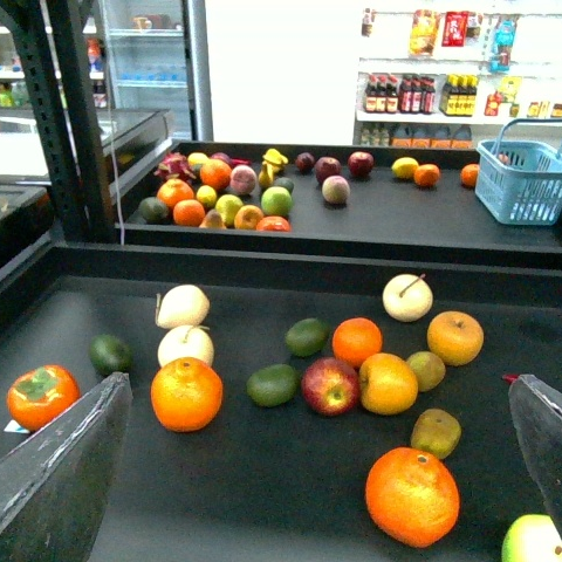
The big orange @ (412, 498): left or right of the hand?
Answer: Right, judging by the image.
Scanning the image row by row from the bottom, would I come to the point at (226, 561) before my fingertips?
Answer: Yes.
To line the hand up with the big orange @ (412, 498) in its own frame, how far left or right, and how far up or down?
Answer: It's 0.129 m right and 0.358 m down in the gripper's frame.
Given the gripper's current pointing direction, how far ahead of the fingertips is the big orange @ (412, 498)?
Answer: 0.229 m.
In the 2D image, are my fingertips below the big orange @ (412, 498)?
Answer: No.
